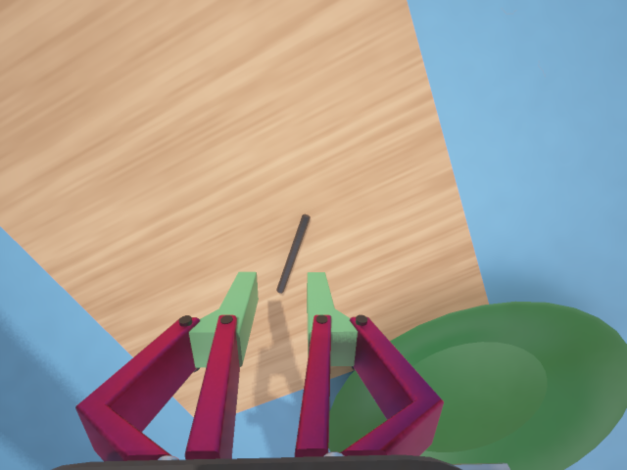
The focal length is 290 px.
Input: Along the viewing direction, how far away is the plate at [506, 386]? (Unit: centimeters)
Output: 24.1cm
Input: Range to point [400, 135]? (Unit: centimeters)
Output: 16.0cm
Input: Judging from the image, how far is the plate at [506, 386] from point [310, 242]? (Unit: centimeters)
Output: 21.1cm
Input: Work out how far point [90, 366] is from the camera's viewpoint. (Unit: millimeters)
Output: 224mm
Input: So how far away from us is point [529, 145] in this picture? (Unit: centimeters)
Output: 16.7cm
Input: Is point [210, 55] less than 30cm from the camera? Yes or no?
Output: yes
